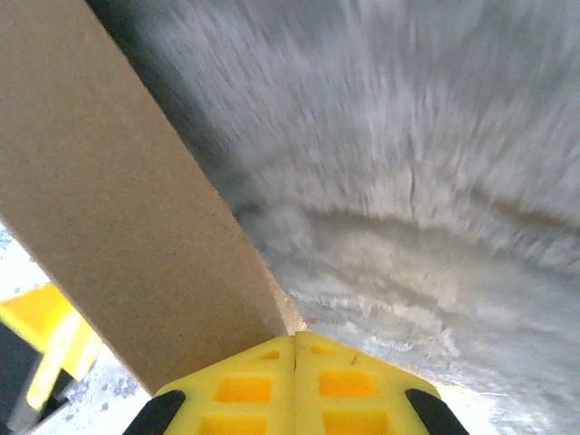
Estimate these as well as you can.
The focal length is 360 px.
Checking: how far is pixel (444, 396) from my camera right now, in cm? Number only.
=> 10.0
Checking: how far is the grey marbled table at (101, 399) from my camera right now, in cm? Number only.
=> 64.0
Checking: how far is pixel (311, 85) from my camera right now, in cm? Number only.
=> 6.9
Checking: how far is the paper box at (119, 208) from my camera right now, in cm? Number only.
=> 7.6
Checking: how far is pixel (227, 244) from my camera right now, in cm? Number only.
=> 8.9
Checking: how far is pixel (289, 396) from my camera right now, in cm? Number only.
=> 6.2
